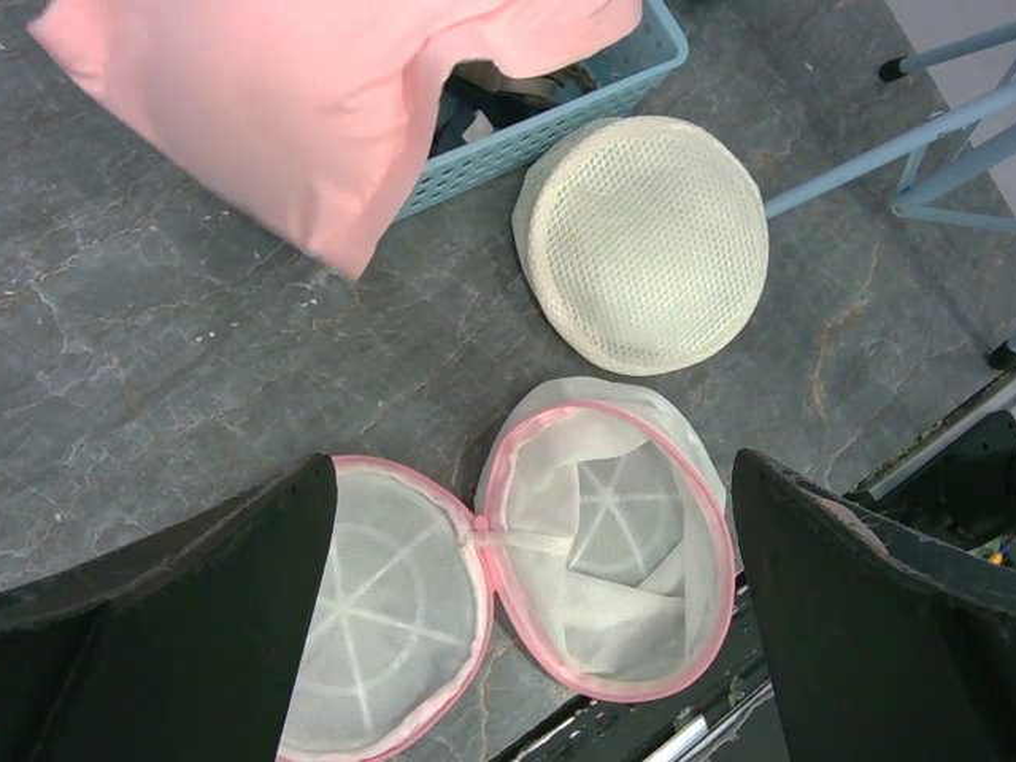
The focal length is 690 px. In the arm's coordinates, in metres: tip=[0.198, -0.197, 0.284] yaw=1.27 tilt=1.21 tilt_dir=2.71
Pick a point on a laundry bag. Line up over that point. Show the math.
Laundry bag: pixel (638, 221)
Where the gripper would land: (384, 549)
Gap right in the picture: about 0.138 m
Gap up in the picture: about 0.200 m
Picture right, in the arm's axes = (cos(yaw), sin(yaw)) = (cos(1.27), sin(1.27)) = (0.296, 0.955)
Picture up, in the arm's axes = (-sin(yaw), cos(yaw)) = (-0.955, 0.296)
Move = gap right * picture right + gap up * picture up = 0.138 * (0.296, 0.955) + 0.200 * (-0.955, 0.296) = (-0.150, 0.191) m
New position = tip + move = (0.198, -0.197) + (-0.150, 0.191) = (0.048, -0.006) m
Length of the move = sqrt((-0.150)^2 + 0.191^2) = 0.243 m
Lined up already (within 0.02 m)? 0.243 >= 0.02, so no
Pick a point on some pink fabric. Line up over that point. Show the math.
Pink fabric: pixel (278, 91)
Where the gripper would land: (384, 549)
Gap right in the picture: about -0.073 m
Gap up in the picture: about 0.178 m
Picture right, in the arm's axes = (cos(yaw), sin(yaw)) = (cos(1.27), sin(1.27)) = (0.296, 0.955)
Picture up, in the arm's axes = (-sin(yaw), cos(yaw)) = (-0.955, 0.296)
Move = gap right * picture right + gap up * picture up = -0.073 * (0.296, 0.955) + 0.178 * (-0.955, 0.296) = (-0.192, -0.017) m
New position = tip + move = (0.198, -0.197) + (-0.192, -0.017) = (0.006, -0.214) m
Length of the move = sqrt((-0.192)^2 + (-0.017)^2) = 0.193 m
Lined up already (within 0.02 m)? 0.193 >= 0.02, so no
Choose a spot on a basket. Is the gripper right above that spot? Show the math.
Basket: pixel (526, 135)
Where the gripper would land: (384, 549)
Gap right in the picture: about 0.064 m
Gap up in the picture: about 0.247 m
Picture right, in the arm's axes = (cos(yaw), sin(yaw)) = (cos(1.27), sin(1.27)) = (0.296, 0.955)
Picture up, in the arm's axes = (-sin(yaw), cos(yaw)) = (-0.955, 0.296)
Move = gap right * picture right + gap up * picture up = 0.064 * (0.296, 0.955) + 0.247 * (-0.955, 0.296) = (-0.217, 0.134) m
New position = tip + move = (0.198, -0.197) + (-0.217, 0.134) = (-0.019, -0.063) m
Length of the move = sqrt((-0.217)^2 + 0.134^2) = 0.255 m
Lined up (within 0.02 m)? 0.255 >= 0.02, so no
